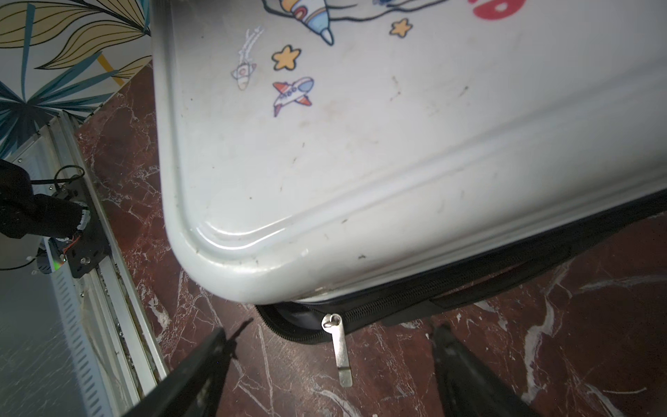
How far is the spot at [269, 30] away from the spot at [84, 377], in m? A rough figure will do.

Just about 0.52 m.

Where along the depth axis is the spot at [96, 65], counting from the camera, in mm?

I'd estimate 551 mm.

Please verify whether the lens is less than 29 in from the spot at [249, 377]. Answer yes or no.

yes

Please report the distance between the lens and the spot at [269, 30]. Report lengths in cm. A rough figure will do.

I'd estimate 13 cm.

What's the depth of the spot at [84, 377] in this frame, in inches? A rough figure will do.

It's roughly 14 in from the lens.

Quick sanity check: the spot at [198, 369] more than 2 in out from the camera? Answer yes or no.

yes

